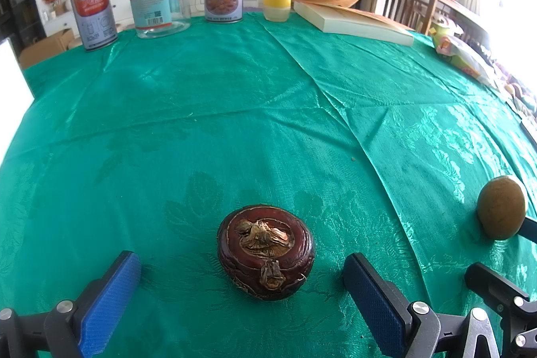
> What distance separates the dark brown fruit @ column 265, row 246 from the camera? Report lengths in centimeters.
9.5 cm
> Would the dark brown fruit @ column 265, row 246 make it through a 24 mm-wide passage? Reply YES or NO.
NO
